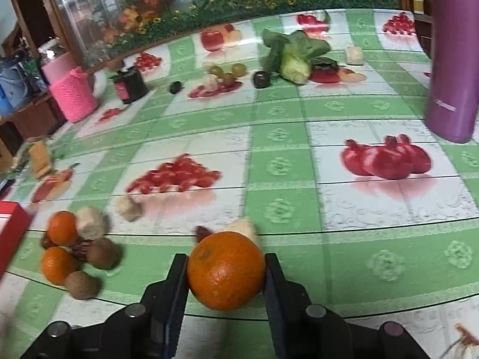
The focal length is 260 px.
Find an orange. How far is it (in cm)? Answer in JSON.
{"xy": [225, 268], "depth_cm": 9.8}
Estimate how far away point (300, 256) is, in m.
0.154
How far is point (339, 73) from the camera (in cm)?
33.7
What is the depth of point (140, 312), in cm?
7.4
